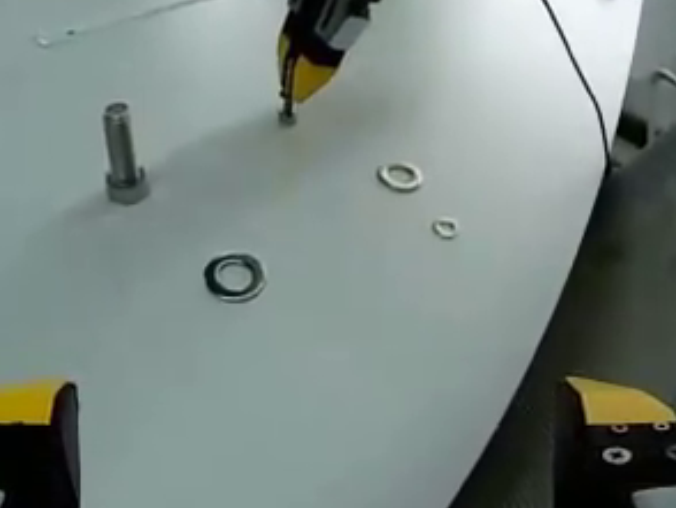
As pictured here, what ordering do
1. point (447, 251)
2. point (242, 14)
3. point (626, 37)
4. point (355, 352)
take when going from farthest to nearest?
1. point (626, 37)
2. point (242, 14)
3. point (447, 251)
4. point (355, 352)

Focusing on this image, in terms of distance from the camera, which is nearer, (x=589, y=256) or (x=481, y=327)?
(x=481, y=327)

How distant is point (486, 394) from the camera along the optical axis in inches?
9.97

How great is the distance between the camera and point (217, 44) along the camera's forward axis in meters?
0.504

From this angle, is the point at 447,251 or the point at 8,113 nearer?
the point at 447,251

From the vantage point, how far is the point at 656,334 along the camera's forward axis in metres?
0.271

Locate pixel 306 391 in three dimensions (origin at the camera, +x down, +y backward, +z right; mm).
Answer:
(70, -240, -15)

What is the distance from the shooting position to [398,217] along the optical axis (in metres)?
0.343

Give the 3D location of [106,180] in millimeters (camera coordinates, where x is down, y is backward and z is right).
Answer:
(-49, -319, -166)

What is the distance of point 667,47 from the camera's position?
1.880 metres

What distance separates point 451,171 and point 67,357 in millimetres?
314

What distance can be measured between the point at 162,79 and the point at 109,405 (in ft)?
1.102

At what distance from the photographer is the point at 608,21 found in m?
0.952

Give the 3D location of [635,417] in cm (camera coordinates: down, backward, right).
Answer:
(3.8, -8.9, 6.5)

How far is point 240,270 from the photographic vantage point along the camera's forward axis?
28.7 centimetres

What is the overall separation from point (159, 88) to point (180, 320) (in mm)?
265

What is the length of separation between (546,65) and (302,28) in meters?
0.435

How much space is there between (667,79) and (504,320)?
1.339m

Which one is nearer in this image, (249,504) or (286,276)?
(249,504)

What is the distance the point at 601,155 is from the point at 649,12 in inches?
85.24

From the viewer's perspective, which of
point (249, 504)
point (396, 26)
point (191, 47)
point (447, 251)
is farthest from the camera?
point (396, 26)

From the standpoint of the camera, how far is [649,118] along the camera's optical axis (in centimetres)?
129.5

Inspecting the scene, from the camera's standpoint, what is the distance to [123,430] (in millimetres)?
206
